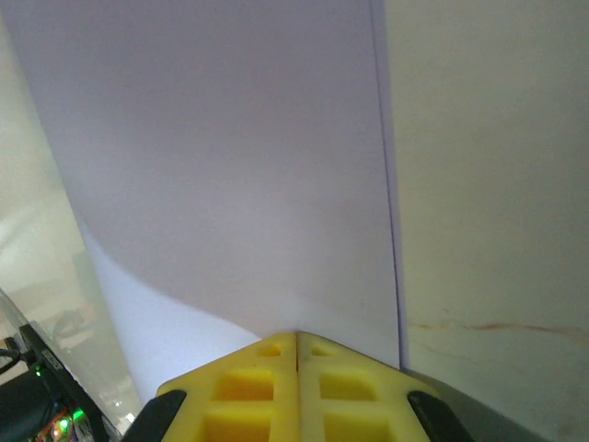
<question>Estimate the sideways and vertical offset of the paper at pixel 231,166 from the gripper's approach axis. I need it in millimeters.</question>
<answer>Go 16 mm left and 45 mm up.</answer>
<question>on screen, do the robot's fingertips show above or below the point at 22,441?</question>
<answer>The robot's fingertips appear above the point at 22,441 in the shot.</answer>
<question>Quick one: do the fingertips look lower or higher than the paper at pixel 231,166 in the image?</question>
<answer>The fingertips are lower in the image.</answer>
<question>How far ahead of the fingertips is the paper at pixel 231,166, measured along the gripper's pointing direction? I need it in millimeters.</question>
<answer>Looks like 14 mm.</answer>
